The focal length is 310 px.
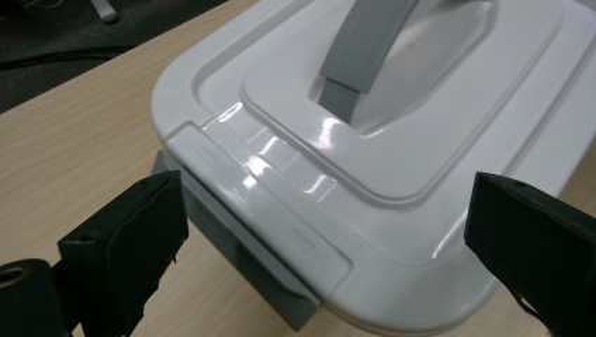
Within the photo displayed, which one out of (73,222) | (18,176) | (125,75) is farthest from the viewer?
(125,75)

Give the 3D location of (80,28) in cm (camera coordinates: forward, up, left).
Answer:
(138.1, 64.1, 99.3)

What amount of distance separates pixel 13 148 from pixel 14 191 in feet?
0.172

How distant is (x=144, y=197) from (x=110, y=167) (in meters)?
0.251

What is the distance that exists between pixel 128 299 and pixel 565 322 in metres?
0.091

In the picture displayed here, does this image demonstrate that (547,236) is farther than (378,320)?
No

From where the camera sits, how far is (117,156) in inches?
11.31

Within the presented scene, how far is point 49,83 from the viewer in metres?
1.224

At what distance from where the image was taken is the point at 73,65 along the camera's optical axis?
126.8 cm

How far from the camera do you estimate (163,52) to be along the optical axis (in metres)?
0.356

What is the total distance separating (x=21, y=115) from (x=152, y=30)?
1.242 metres

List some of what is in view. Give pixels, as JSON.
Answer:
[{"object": "grey latch", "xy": [239, 253]}]

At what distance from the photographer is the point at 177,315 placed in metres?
0.220

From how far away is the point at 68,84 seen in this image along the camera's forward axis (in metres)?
0.336

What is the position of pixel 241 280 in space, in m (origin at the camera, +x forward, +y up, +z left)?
(0.230, -0.084, 0.043)

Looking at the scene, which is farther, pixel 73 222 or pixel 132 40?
pixel 132 40

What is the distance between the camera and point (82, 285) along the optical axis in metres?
0.058

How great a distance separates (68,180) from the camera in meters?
0.277
